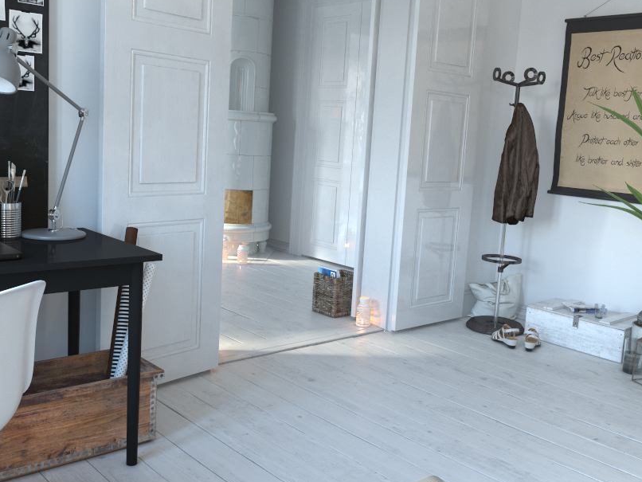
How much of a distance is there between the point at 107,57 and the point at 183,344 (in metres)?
1.33

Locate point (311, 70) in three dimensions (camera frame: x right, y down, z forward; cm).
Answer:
(-8, -159, 655)

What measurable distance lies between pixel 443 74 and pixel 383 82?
0.36m

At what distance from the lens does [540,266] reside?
483 centimetres

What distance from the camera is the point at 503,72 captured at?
481cm

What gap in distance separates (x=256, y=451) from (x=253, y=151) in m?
4.14

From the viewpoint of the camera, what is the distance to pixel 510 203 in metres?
4.35

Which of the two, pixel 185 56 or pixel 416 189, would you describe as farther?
pixel 416 189

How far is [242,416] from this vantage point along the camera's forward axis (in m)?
2.98

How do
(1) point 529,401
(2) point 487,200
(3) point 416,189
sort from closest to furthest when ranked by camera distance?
(1) point 529,401, (3) point 416,189, (2) point 487,200

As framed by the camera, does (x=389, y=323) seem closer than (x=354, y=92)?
Yes

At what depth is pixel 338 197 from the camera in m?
6.39

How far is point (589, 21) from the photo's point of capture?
14.5 ft

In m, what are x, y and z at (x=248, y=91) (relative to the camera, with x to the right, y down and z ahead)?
(-0.67, -1.38, 6.48)

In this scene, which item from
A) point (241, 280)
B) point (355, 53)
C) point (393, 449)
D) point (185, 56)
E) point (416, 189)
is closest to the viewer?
point (393, 449)

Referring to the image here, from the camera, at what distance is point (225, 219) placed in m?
6.49

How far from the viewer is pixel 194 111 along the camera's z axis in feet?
10.4

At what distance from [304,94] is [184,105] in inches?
144

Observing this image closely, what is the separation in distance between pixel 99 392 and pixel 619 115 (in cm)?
282

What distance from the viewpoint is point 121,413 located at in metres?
2.59

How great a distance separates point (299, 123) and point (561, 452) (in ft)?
14.9

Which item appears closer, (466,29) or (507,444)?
(507,444)

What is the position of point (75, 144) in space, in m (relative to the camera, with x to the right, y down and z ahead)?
(-0.94, -0.37, 2.72)
